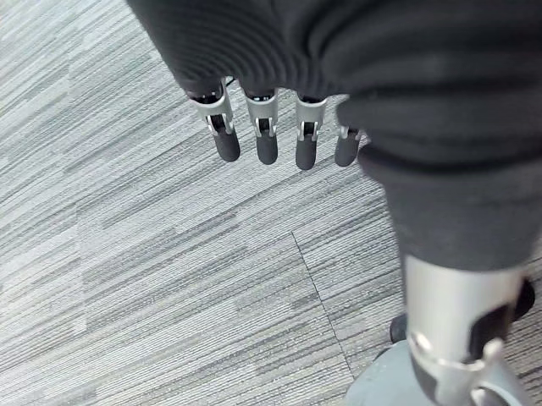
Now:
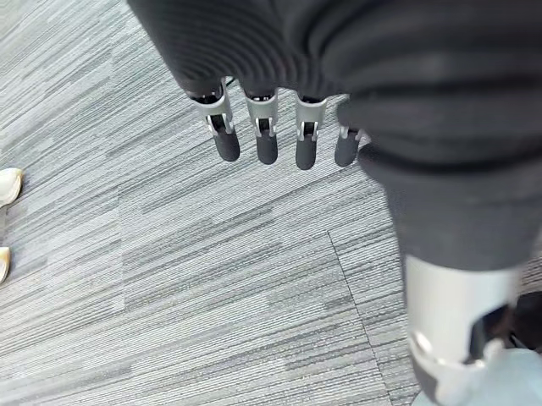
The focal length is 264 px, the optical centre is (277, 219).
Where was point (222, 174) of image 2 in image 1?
[184, 183]
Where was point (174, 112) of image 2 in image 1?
[134, 124]
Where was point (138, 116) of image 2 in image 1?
[96, 130]
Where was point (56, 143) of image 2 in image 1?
[11, 162]
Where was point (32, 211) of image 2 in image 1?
out of view
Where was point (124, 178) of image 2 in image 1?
[83, 194]
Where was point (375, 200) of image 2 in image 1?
[334, 197]
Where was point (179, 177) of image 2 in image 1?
[140, 188]
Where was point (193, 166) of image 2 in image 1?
[154, 176]
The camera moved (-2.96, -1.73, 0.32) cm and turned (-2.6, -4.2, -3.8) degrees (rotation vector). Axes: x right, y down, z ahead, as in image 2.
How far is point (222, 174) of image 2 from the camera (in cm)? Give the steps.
Same point in image 1: (184, 183)
Lens distortion: small
Without the rotation = (184, 183) rotated by (2.6, 4.2, 3.8) degrees = (208, 166)
Parallax in x = 208 - 222 = -14 px
Pixels from centre = 208 - 277 = -69 px
Depth = (focal length * move right - pixels from centre * move ahead) / parallax = (264 * (-2.96) - (-69) * 0.32) / (-14) = (-781.44 - (-22.08)) / (-14) = -759.36 / (-14) = 54.2 cm
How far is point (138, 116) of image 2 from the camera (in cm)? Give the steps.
Same point in image 1: (96, 130)
Lens distortion: small
Without the rotation = (96, 130) rotated by (2.6, 4.2, 3.8) degrees = (127, 110)
Parallax in x = 127 - 138 = -11 px
Pixels from centre = 127 - 277 = -150 px
Depth = (focal length * move right - pixels from centre * move ahead) / parallax = (264 * (-2.96) - (-150) * 0.32) / (-11) = (-781.44 - (-48)) / (-11) = -733.44 / (-11) = 66.7 cm
